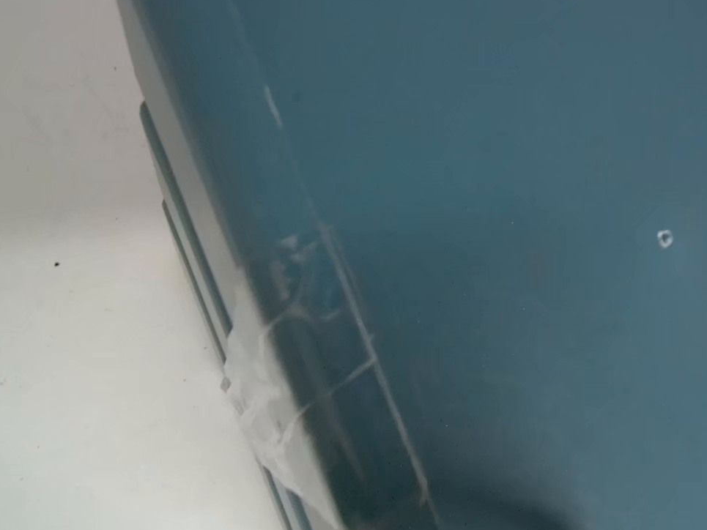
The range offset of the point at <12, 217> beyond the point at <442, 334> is 20cm.
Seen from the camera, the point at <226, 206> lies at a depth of 8cm.
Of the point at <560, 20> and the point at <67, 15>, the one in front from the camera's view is the point at <560, 20>.
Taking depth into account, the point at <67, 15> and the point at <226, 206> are 31cm apart.
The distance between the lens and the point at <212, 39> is 9cm.
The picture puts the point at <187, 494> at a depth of 28cm.
